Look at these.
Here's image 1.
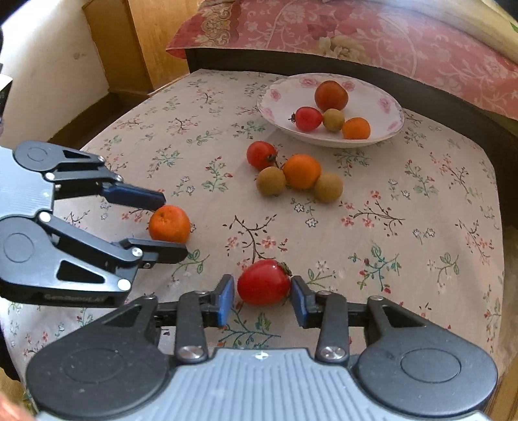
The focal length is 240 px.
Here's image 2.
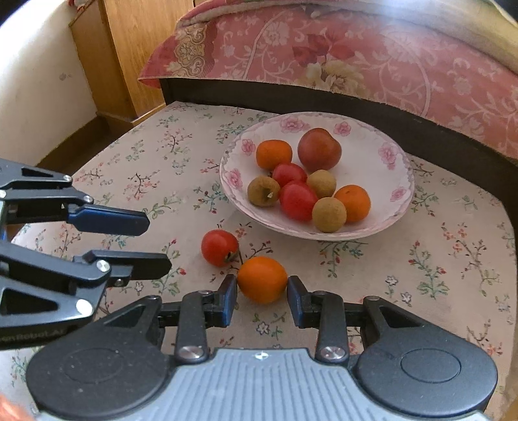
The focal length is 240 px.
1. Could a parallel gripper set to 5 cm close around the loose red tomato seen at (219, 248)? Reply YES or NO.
YES
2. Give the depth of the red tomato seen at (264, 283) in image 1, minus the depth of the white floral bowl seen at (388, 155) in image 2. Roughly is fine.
-8 cm
